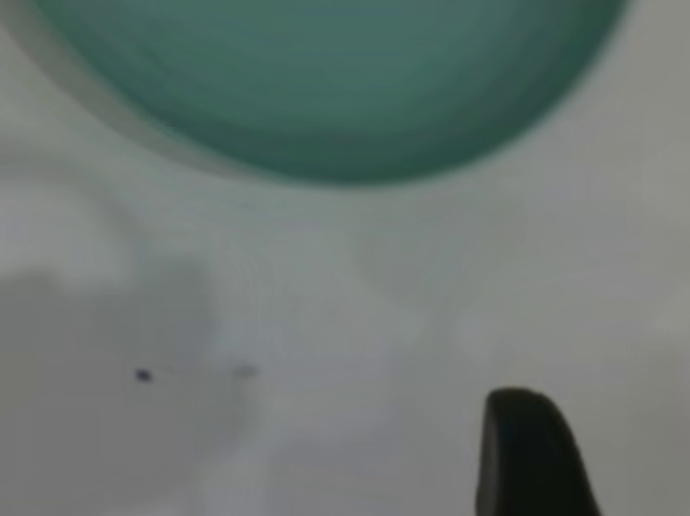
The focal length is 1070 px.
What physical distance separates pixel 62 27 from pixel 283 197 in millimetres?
73

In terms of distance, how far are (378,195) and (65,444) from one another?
10.7 centimetres

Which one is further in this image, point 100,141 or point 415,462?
point 415,462

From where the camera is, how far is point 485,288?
0.318m

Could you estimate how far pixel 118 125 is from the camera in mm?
269

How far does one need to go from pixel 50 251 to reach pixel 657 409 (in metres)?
0.197

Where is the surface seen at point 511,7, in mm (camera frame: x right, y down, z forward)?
(48, -73, 313)

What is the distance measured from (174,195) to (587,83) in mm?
136

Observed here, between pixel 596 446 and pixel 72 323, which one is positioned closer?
pixel 72 323

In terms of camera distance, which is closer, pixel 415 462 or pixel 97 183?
pixel 97 183

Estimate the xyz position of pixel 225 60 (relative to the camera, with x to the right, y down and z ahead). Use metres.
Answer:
(-0.031, -0.052, 0.277)

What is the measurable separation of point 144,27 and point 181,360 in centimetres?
8.6

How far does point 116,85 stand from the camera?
266 mm

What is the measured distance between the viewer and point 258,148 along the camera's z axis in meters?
0.279

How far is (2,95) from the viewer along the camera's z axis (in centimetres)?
25.7

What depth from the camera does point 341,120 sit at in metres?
0.291

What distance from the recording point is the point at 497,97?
0.307 m

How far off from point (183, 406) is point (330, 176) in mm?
72

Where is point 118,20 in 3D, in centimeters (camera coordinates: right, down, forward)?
(-5.6, -5.9, 26.5)

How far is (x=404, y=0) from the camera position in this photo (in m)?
0.300

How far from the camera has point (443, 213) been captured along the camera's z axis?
1.022 ft
